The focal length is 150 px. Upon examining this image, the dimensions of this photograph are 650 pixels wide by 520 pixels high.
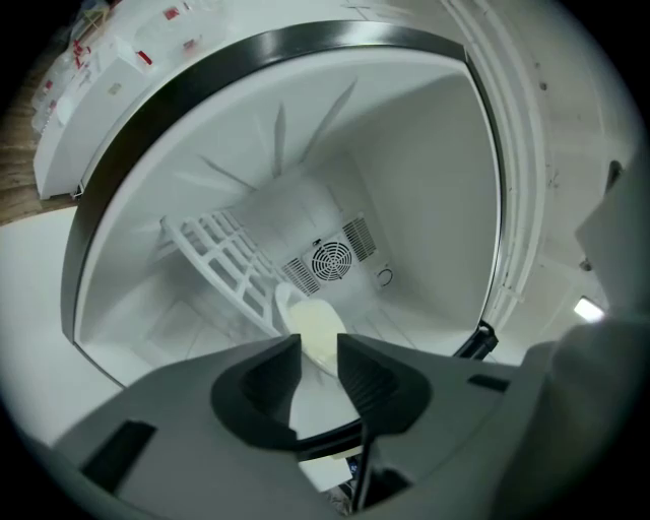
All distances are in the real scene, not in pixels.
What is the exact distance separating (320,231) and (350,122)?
180 mm

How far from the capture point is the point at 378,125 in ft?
0.470

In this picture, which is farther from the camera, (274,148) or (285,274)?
(285,274)

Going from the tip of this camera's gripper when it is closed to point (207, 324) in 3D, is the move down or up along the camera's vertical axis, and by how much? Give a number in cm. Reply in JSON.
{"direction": "down", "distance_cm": 6.1}

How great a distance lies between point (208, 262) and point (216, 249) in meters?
0.023

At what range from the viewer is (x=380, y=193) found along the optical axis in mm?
244

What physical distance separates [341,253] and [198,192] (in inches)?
9.57

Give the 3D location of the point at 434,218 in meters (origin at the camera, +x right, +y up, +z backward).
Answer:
(0.146, 0.054, -0.175)

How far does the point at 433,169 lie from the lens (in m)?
0.131

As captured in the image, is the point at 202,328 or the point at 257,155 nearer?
the point at 257,155

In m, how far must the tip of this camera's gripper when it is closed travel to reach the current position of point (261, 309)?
0.070

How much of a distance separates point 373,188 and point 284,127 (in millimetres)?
221

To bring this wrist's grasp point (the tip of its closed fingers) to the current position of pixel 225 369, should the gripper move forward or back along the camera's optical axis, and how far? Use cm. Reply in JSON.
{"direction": "back", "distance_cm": 6.3}

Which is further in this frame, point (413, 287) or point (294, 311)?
point (413, 287)

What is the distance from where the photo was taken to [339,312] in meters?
0.353

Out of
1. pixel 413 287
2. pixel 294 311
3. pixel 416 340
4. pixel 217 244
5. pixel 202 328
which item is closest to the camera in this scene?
pixel 217 244

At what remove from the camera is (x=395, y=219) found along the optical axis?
10.03 inches

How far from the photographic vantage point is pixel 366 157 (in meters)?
0.211

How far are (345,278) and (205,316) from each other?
11.08 inches

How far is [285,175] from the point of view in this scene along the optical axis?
21.4cm

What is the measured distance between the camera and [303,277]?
294mm

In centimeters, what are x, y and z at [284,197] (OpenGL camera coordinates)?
(-6.3, 9.9, -23.2)

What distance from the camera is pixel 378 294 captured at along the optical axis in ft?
1.194

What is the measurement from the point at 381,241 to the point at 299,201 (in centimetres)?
18.6

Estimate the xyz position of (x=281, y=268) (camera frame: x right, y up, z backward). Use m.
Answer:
(-0.078, -0.017, -0.276)

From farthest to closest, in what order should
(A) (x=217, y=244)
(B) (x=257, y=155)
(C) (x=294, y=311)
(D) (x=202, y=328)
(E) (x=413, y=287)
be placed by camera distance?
(E) (x=413, y=287) → (D) (x=202, y=328) → (C) (x=294, y=311) → (A) (x=217, y=244) → (B) (x=257, y=155)

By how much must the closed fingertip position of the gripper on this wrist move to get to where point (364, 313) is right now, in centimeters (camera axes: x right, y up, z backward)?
(9.1, -8.0, -25.0)
